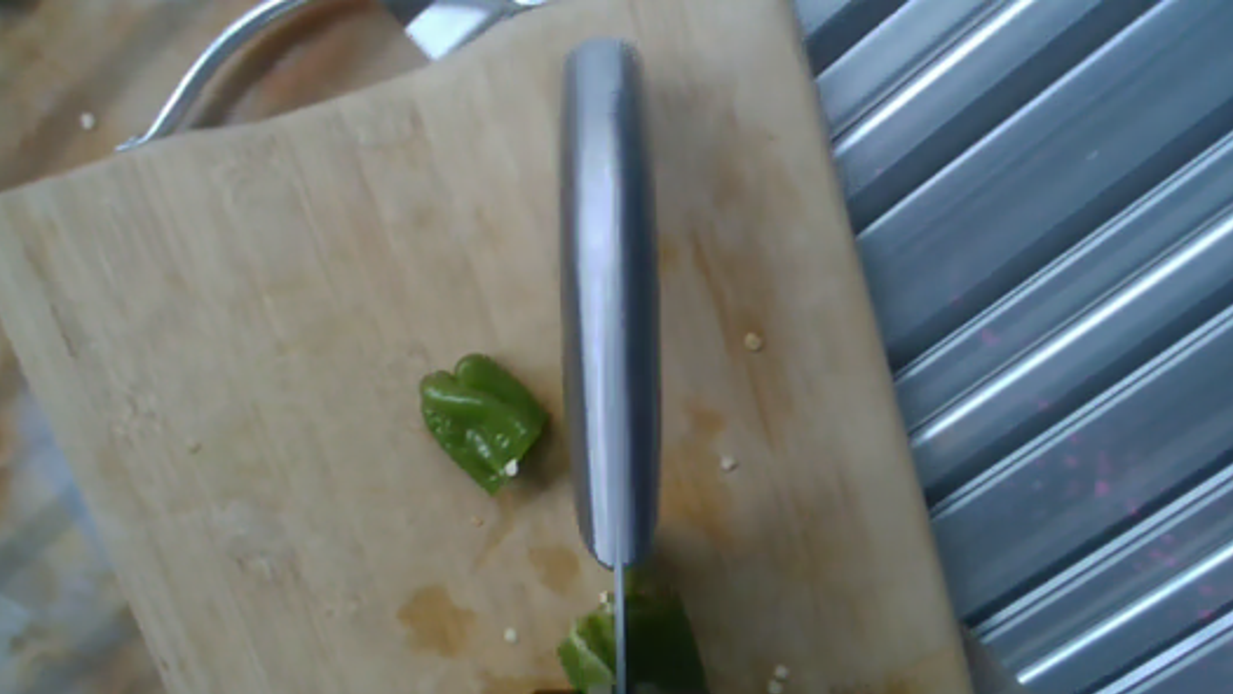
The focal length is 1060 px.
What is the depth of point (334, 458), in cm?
30.3
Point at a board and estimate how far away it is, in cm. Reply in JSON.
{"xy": [242, 277], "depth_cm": 29.1}
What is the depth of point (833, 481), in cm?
28.9
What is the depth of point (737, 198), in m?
0.271
